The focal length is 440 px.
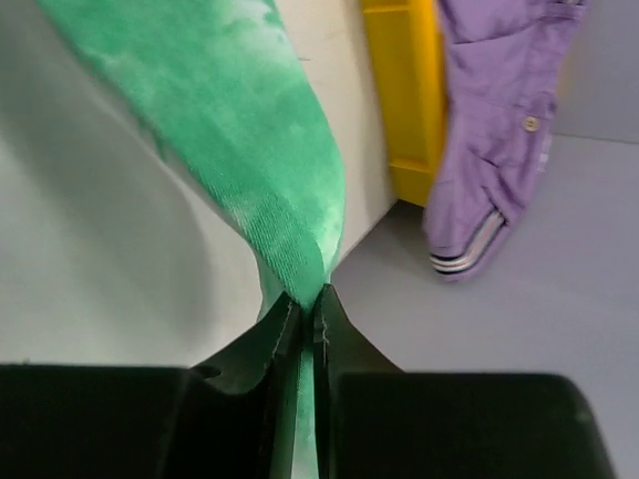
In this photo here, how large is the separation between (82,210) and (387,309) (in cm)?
25.4

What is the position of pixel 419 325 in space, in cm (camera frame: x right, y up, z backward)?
(8.3, -7.2, -36.0)

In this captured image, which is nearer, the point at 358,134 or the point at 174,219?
the point at 174,219

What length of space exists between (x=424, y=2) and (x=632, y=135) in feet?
1.107

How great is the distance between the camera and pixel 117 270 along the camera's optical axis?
0.757 feet

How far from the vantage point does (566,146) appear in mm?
490

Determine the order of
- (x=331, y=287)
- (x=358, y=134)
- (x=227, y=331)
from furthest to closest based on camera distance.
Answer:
1. (x=358, y=134)
2. (x=227, y=331)
3. (x=331, y=287)

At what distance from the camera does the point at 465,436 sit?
0.031m

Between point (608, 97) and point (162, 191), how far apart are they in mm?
468

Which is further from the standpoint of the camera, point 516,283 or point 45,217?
point 516,283

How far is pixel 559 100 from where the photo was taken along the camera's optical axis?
48.9 cm

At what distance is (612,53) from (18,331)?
0.543 meters

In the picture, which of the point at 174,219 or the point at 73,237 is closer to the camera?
the point at 73,237

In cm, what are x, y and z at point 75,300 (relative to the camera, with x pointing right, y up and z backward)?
(-12.3, -3.1, -21.9)

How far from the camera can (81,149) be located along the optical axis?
0.203 metres

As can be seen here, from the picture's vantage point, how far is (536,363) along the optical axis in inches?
12.38

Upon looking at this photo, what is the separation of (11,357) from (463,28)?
385mm

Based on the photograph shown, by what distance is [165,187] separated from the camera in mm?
238

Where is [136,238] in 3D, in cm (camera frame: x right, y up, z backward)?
(-9.8, 0.1, -23.4)

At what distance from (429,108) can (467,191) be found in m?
0.107

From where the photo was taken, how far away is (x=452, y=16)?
1.144 feet

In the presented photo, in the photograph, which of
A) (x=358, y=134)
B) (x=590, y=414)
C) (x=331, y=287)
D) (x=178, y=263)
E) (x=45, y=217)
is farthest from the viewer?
(x=358, y=134)

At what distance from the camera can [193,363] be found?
0.286m
